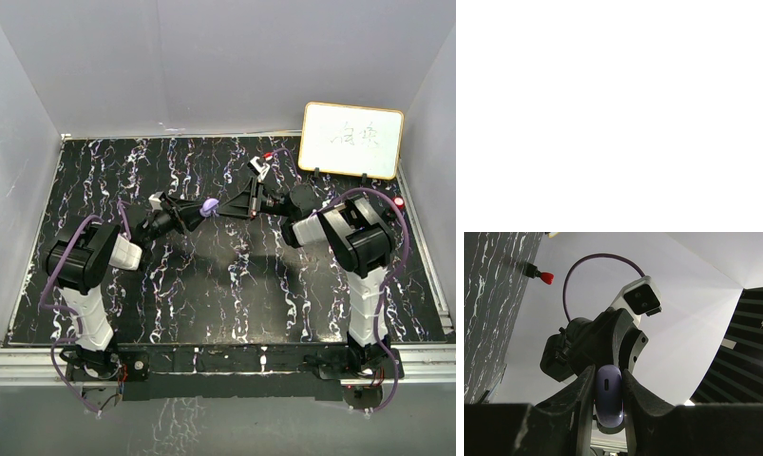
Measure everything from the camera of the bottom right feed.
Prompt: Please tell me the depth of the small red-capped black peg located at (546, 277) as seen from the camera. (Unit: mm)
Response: About 573 mm

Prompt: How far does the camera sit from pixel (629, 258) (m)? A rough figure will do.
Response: About 0.73 m

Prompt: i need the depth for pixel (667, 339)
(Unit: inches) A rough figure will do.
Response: About 34 in

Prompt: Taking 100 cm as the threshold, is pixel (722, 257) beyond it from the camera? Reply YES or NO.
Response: NO

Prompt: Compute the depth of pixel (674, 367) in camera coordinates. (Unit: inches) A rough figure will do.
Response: About 37 in

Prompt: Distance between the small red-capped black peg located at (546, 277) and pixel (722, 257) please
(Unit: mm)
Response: About 704 mm

